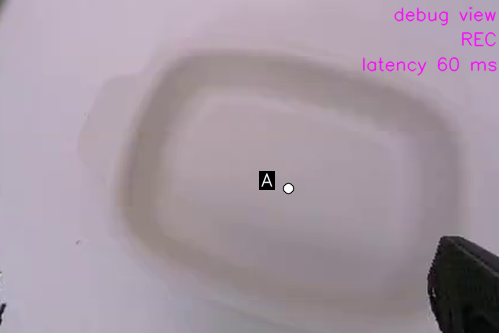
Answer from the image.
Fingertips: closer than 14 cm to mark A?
no

